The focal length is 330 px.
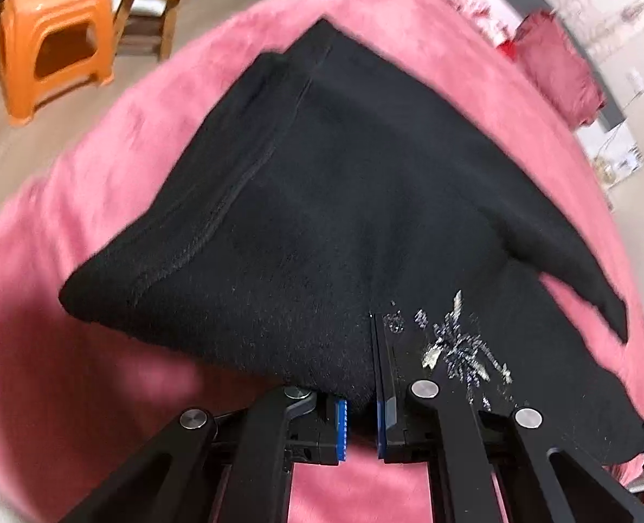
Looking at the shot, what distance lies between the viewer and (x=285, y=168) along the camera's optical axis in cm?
17.1

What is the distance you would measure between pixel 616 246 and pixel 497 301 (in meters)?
1.115

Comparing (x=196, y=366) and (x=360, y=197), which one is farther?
(x=360, y=197)

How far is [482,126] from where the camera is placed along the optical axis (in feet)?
1.429

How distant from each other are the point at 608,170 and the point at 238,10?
7.629 feet

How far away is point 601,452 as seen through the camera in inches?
9.65

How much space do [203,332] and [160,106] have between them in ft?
0.532

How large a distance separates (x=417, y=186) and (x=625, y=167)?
7.971 feet

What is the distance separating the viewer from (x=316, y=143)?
0.191 metres

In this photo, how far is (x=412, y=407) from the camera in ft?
0.247

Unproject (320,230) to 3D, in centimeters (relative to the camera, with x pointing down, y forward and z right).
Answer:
(-1.5, 16.4, -0.1)

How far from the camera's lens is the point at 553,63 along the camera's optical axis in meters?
1.181

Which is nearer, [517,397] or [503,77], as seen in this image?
[517,397]

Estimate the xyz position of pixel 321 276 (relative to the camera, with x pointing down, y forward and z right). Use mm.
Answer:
(7, 152, 0)

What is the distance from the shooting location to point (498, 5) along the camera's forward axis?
1.134m

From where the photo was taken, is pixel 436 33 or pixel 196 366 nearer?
pixel 196 366

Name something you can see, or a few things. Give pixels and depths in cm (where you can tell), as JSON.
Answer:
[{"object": "orange stool", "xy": [54, 36]}, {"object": "black pants", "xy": [339, 185], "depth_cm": 18.5}, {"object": "pink bed", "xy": [89, 185], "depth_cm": 14.7}]

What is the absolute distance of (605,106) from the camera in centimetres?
131.4
